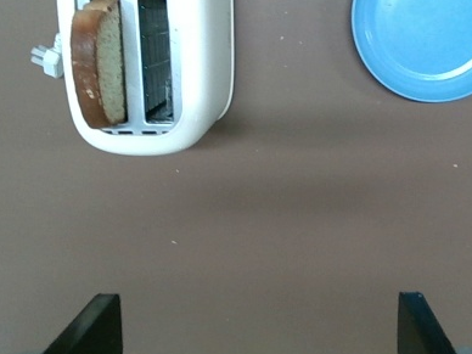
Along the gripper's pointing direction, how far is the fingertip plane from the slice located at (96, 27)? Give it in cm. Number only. 20.4
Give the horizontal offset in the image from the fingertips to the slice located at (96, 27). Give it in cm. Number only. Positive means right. -13.8
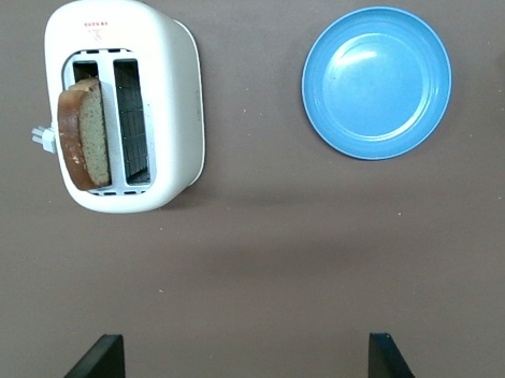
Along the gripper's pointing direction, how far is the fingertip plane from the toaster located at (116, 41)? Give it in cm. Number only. 26.0
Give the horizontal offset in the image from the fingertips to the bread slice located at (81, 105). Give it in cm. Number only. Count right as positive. -16.8
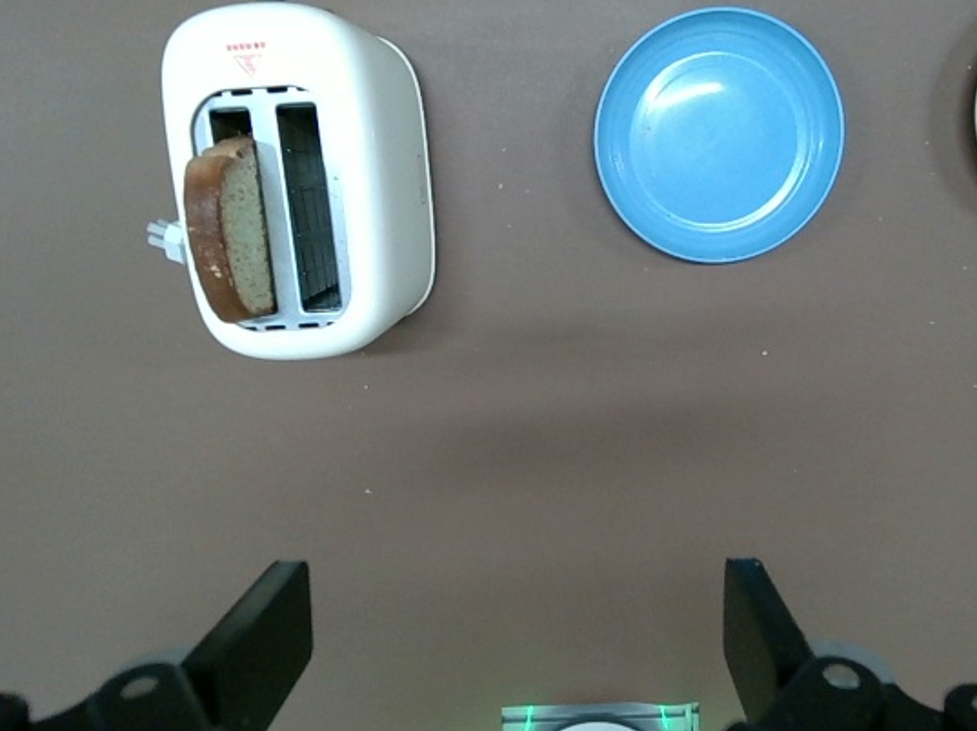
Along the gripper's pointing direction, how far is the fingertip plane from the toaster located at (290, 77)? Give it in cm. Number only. 27.1
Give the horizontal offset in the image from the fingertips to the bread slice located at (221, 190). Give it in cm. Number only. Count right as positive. -18.0
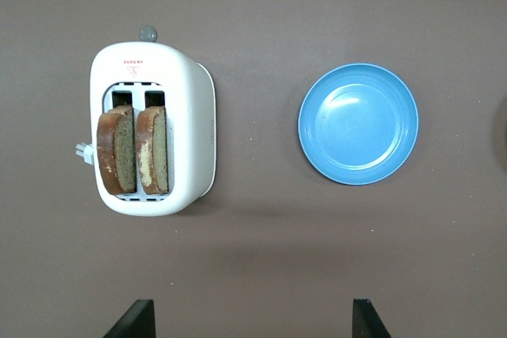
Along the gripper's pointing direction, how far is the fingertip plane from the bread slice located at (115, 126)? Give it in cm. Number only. 22.2
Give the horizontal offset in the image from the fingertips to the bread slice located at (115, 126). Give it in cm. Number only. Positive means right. -17.0
